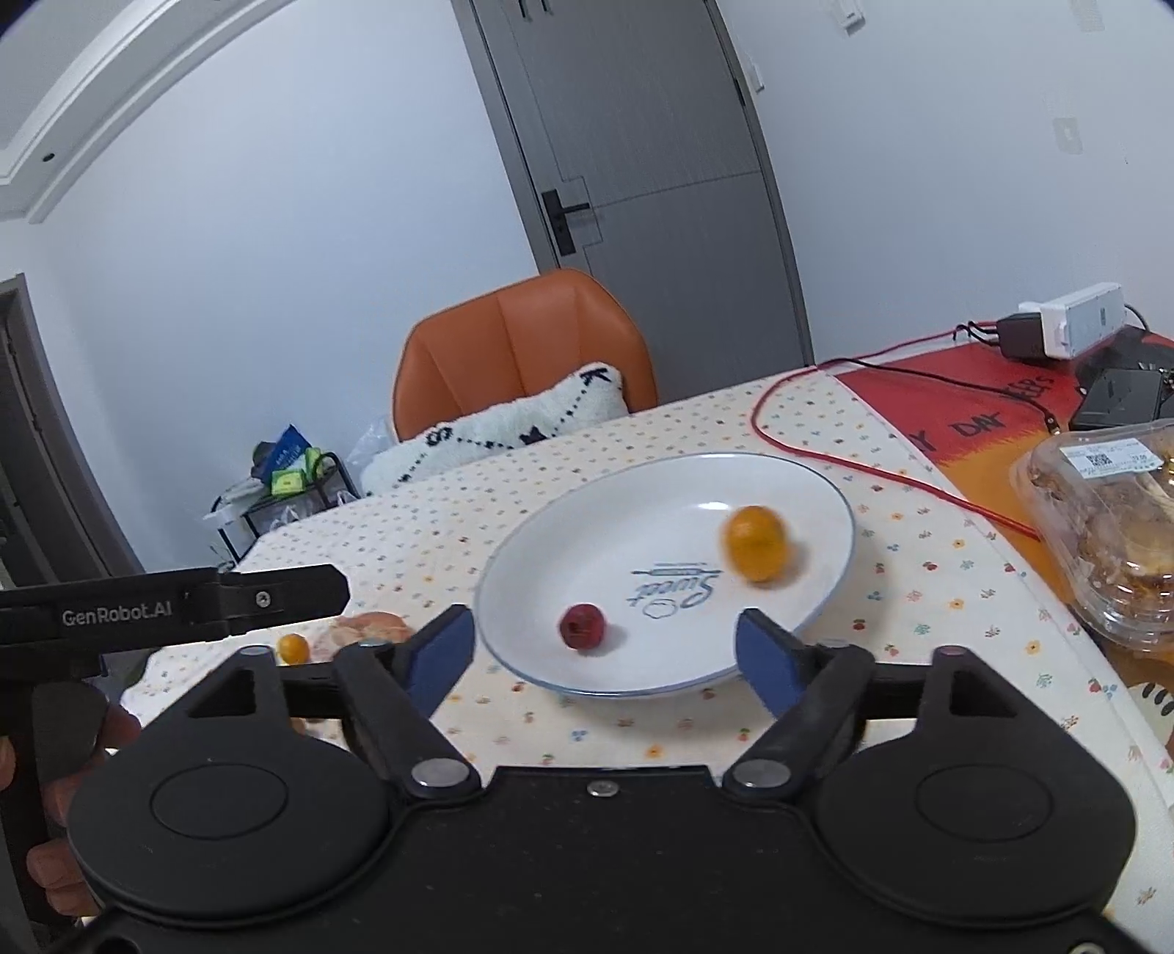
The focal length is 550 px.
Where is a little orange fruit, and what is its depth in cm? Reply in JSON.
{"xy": [758, 544], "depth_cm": 26.9}
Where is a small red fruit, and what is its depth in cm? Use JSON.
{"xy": [582, 626], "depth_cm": 26.9}
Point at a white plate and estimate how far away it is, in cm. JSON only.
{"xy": [588, 514], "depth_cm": 36.4}
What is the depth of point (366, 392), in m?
1.938
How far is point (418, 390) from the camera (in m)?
0.944
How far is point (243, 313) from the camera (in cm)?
176.7
